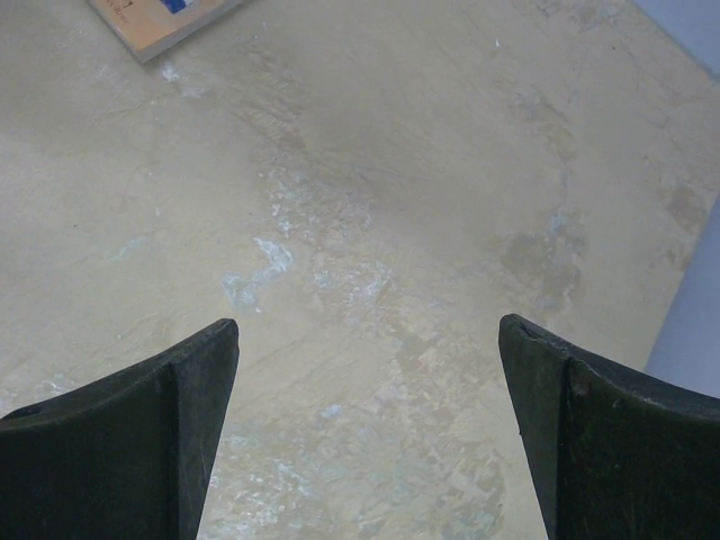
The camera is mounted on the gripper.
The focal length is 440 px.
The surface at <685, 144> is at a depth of 17.8 in.
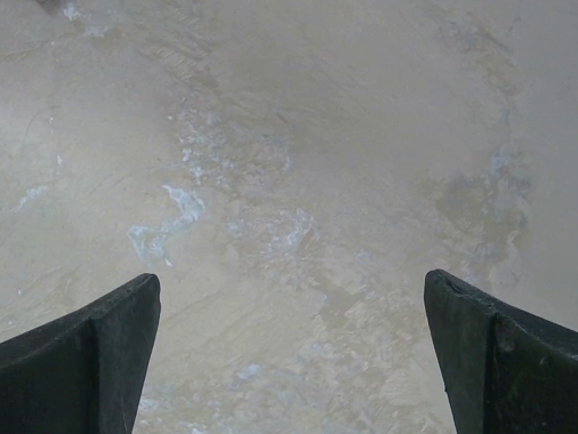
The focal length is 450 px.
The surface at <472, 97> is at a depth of 14.7 in.
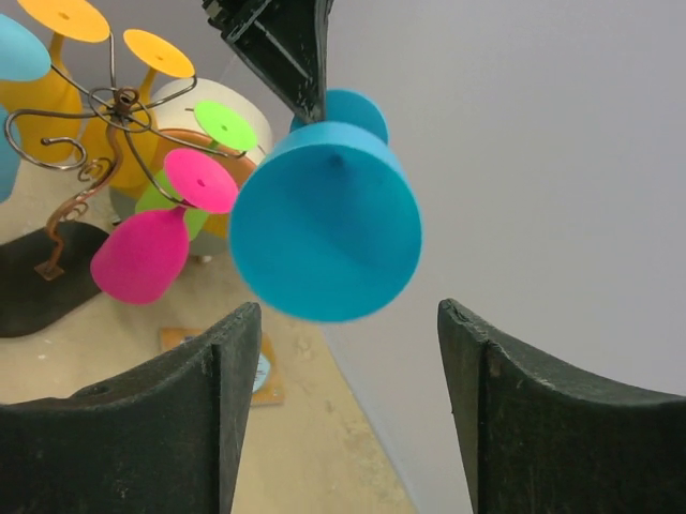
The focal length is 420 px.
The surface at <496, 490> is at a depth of 3.6 in.
